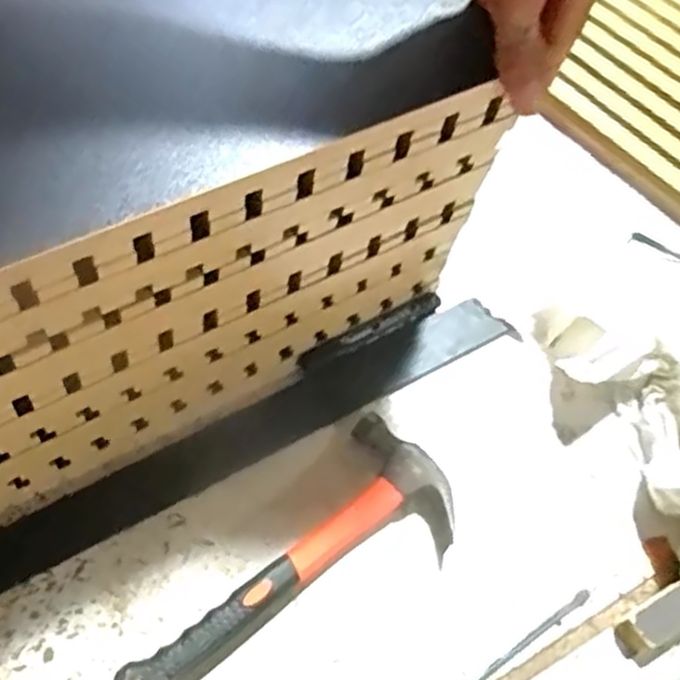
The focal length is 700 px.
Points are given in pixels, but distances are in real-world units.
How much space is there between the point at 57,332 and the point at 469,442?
1.051ft

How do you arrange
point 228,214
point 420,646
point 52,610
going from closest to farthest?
1. point 228,214
2. point 52,610
3. point 420,646

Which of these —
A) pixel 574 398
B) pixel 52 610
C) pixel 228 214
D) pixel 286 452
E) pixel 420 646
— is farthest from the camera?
pixel 574 398

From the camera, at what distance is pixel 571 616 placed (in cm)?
47.8

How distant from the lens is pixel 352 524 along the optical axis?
1.527 ft

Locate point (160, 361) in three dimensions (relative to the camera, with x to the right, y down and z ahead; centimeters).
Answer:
(-11.1, 1.3, 42.3)

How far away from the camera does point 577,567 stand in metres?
0.50

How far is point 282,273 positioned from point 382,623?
236 mm

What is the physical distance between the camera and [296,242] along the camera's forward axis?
42.3cm

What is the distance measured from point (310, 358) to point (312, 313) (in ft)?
0.18

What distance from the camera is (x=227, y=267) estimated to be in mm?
398

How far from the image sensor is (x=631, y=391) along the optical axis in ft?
1.90

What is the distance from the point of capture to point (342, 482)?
50.0 cm

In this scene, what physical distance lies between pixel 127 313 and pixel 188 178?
81 mm

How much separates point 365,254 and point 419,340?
0.389ft

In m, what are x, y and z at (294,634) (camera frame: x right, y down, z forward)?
(-0.029, 0.192, 0.439)

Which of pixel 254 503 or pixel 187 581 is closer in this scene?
pixel 187 581

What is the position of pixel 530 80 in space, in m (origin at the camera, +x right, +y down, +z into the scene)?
(0.092, -0.129, 0.411)

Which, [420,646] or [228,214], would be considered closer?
[228,214]

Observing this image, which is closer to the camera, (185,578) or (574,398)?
(185,578)

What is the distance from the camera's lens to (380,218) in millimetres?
462

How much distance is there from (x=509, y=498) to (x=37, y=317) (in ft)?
1.16

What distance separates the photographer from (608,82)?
77.7 cm
